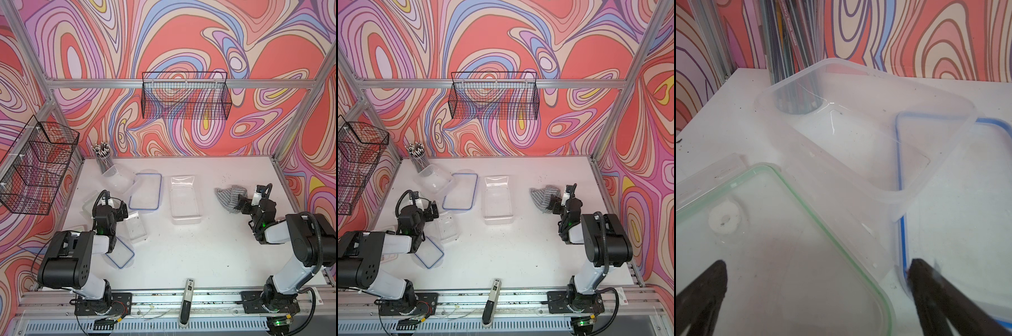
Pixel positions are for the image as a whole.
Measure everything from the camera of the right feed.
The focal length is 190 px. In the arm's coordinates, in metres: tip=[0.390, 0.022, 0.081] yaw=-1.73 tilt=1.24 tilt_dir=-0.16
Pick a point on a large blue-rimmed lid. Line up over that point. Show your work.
Large blue-rimmed lid: pixel (984, 220)
Going straight down, the gripper lands at: (818, 301)
Offset right in the image ≈ 0.163 m
Offset up in the image ≈ 0.060 m
Image right, in the arm's axes = (cos(yaw), sin(yaw)) = (cos(-1.73), sin(-1.73)) = (-0.159, -0.987)
Image up, in the arm's axes = (-sin(yaw), cos(yaw)) = (0.987, -0.159)
Move = offset right × image right + offset up × image up = 0.163 × (-0.159, -0.987) + 0.060 × (0.987, -0.159) = (0.033, -0.170) m
New position = tip + move = (0.390, 0.022) + (0.033, -0.170) = (0.423, -0.148) m
Distance to move = √(0.033² + (-0.170)²) = 0.173 m
Lined up to begin with (within 0.02 m)? 0.173 ≥ 0.02, so no
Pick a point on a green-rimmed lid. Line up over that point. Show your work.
Green-rimmed lid: pixel (766, 247)
Going straight down, the gripper lands at: (818, 301)
Offset right in the image ≈ -0.047 m
Offset up in the image ≈ 0.039 m
Image right, in the arm's axes = (cos(yaw), sin(yaw)) = (cos(-1.73), sin(-1.73)) = (-0.159, -0.987)
Image up, in the arm's axes = (-sin(yaw), cos(yaw)) = (0.987, -0.159)
Move = offset right × image right + offset up × image up = -0.047 × (-0.159, -0.987) + 0.039 × (0.987, -0.159) = (0.046, 0.040) m
New position = tip + move = (0.390, 0.022) + (0.046, 0.040) = (0.436, 0.062) m
Distance to move = √(0.046² + 0.040²) = 0.061 m
Lined up to begin with (within 0.02 m)? 0.061 ≥ 0.02, so no
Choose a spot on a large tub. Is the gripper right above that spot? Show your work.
Large tub: pixel (865, 137)
Going straight down, the gripper lands at: (818, 301)
Offset right in the image ≈ 0.067 m
Offset up in the image ≈ 0.178 m
Image right, in the arm's axes = (cos(yaw), sin(yaw)) = (cos(-1.73), sin(-1.73)) = (-0.159, -0.987)
Image up, in the arm's axes = (-sin(yaw), cos(yaw)) = (0.987, -0.159)
Move = offset right × image right + offset up × image up = 0.067 × (-0.159, -0.987) + 0.178 × (0.987, -0.159) = (0.165, -0.094) m
New position = tip + move = (0.390, 0.022) + (0.165, -0.094) = (0.555, -0.072) m
Distance to move = √(0.165² + (-0.094)²) = 0.190 m
Lined up (within 0.02 m)? 0.190 ≥ 0.02, so no
